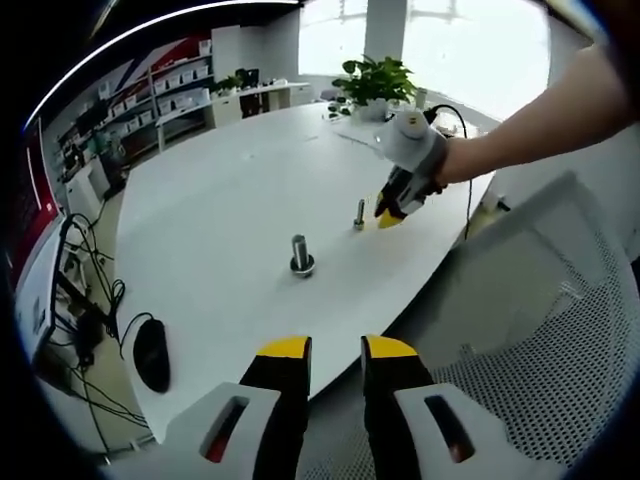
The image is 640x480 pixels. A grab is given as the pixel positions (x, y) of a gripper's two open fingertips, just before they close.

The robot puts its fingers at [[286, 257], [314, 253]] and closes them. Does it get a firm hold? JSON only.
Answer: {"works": true}

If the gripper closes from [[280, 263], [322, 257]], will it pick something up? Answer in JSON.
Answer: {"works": true}

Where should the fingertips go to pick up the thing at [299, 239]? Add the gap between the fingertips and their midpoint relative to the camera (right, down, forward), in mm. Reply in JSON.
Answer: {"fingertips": [[286, 257], [314, 253]], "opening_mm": 40, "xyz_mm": [-45, 18, 287]}

